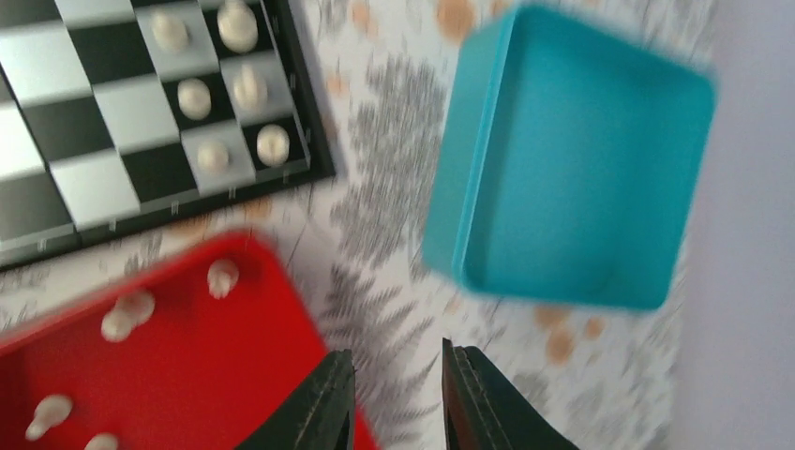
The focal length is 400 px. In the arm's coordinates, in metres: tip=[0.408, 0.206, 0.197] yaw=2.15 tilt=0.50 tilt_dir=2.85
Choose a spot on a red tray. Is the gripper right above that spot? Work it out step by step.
Red tray: pixel (180, 388)
Where the gripper would land: (303, 248)
Error right in the picture ≈ -0.079 m
Error up in the picture ≈ -0.082 m
Picture right, in the arm's axes = (cos(yaw), sin(yaw)) = (cos(2.15), sin(2.15)) = (-0.547, 0.837)
Picture up, in the arm's axes = (-sin(yaw), cos(yaw)) = (-0.837, -0.547)
Move = error right × picture right + error up × picture up = -0.079 × (-0.547, 0.837) + (-0.082) × (-0.837, -0.547) = (0.112, -0.021) m
Target = tip + move = (0.408, 0.206) + (0.112, -0.021) = (0.520, 0.185) m
Length of the move = √(0.112² + (-0.021)²) = 0.114 m
Lined up (within 0.02 m)? 0.114 ≥ 0.02, so no
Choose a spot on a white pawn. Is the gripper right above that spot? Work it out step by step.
White pawn: pixel (238, 32)
Where the gripper would land: (303, 248)
Error right in the picture ≈ -0.032 m
Error up in the picture ≈ 0.125 m
Picture right, in the arm's axes = (cos(yaw), sin(yaw)) = (cos(2.15), sin(2.15)) = (-0.547, 0.837)
Picture up, in the arm's axes = (-sin(yaw), cos(yaw)) = (-0.837, -0.547)
Move = error right × picture right + error up × picture up = -0.032 × (-0.547, 0.837) + 0.125 × (-0.837, -0.547) = (-0.087, -0.095) m
Target = tip + move = (0.408, 0.206) + (-0.087, -0.095) = (0.321, 0.111) m
Length of the move = √((-0.087)² + (-0.095)²) = 0.129 m
Lined up (within 0.02 m)? 0.129 ≥ 0.02, so no
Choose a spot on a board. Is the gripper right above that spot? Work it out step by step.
Board: pixel (103, 177)
Where the gripper would land: (303, 248)
Error right in the picture ≈ -0.103 m
Error up in the picture ≈ 0.048 m
Picture right, in the arm's axes = (cos(yaw), sin(yaw)) = (cos(2.15), sin(2.15)) = (-0.547, 0.837)
Picture up, in the arm's axes = (-sin(yaw), cos(yaw)) = (-0.837, -0.547)
Move = error right × picture right + error up × picture up = -0.103 × (-0.547, 0.837) + 0.048 × (-0.837, -0.547) = (0.016, -0.112) m
Target = tip + move = (0.408, 0.206) + (0.016, -0.112) = (0.424, 0.094) m
Length of the move = √(0.016² + (-0.112)²) = 0.113 m
Lined up (within 0.02 m)? 0.113 ≥ 0.02, so no
